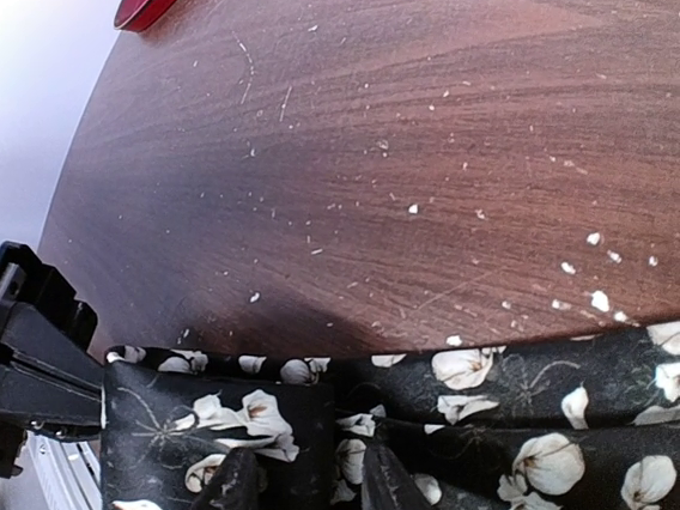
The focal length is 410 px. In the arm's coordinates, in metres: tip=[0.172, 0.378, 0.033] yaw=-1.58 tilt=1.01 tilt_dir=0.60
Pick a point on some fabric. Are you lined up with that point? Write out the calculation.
Fabric: pixel (548, 438)
Where the gripper would land, going straight down: (308, 466)
Offset right in the picture ~ 0.055 m
Offset up in the picture ~ 0.004 m
Picture right, in the arm's axes = (cos(yaw), sin(yaw)) = (cos(-1.58), sin(-1.58)) = (-0.009, -1.000)
Picture up, in the arm's axes = (-sin(yaw), cos(yaw)) = (1.000, -0.009)
Move = offset right * picture right + offset up * picture up = 0.055 * (-0.009, -1.000) + 0.004 * (1.000, -0.009) = (0.004, -0.055) m
Target = tip + move = (0.172, 0.378) + (0.004, -0.055) = (0.176, 0.323) m
Distance to move = sqrt(0.004**2 + (-0.055)**2) = 0.055 m
Lined up (within 0.02 m)? 0.055 >= 0.02, so no
